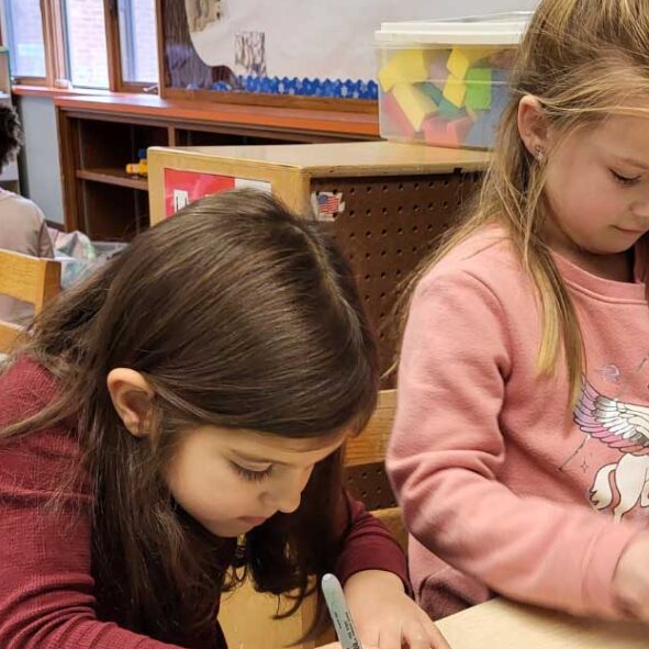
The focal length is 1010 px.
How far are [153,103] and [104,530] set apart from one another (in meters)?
3.25

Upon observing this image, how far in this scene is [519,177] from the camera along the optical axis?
1009 millimetres

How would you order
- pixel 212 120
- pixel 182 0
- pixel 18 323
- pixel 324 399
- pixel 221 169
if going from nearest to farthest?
pixel 324 399 → pixel 221 169 → pixel 18 323 → pixel 212 120 → pixel 182 0

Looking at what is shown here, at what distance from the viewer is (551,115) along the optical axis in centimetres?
93

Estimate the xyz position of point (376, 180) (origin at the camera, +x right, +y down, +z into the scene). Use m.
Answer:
(0.07, -0.19, 1.39)

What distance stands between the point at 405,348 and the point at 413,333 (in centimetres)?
2

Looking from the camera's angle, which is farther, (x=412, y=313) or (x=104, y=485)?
(x=412, y=313)

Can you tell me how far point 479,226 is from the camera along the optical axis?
101cm

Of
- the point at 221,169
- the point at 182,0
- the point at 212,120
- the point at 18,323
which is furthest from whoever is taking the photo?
the point at 182,0

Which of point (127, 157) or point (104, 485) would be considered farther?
point (127, 157)

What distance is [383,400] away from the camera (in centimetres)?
123

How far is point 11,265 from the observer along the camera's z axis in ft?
6.86

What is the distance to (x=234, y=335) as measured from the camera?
0.67m

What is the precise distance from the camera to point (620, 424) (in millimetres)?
956

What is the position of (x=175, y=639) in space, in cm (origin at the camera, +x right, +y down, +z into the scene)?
(-13, 27, 84)

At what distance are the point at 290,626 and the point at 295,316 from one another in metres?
0.71

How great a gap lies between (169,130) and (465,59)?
212 centimetres

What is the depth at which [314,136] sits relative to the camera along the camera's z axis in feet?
9.04

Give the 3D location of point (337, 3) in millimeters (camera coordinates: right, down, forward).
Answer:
(42, -960, 3122)

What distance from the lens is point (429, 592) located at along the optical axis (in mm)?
998

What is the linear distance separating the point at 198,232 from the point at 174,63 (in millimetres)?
3393

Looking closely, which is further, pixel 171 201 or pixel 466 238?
pixel 171 201

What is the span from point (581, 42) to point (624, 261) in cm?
24
